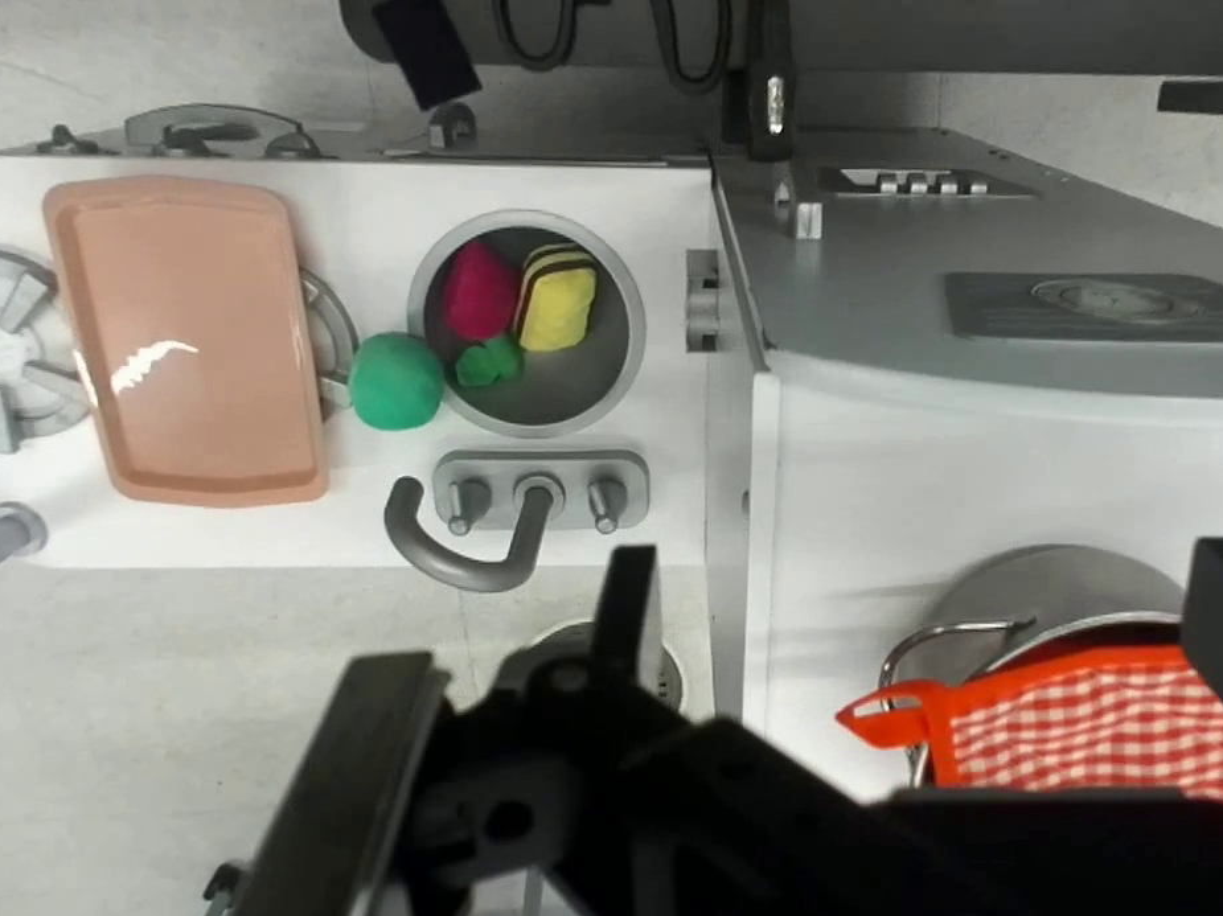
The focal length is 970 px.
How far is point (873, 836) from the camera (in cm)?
8.1
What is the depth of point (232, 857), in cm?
146.6
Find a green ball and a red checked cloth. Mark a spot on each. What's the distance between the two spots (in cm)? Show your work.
Green ball: pixel (398, 372), depth ≈ 64.6 cm
Red checked cloth: pixel (1098, 718), depth ≈ 29.0 cm
Gap in the image plane ≈ 36.7 cm
Depth gap = 64.6 − 29.0 = 35.6 cm
Straight-line distance = √(gap in the image plane² + depth gap²) = √(36.7² + 35.6²) = 51.1 cm
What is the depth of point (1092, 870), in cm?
8.4
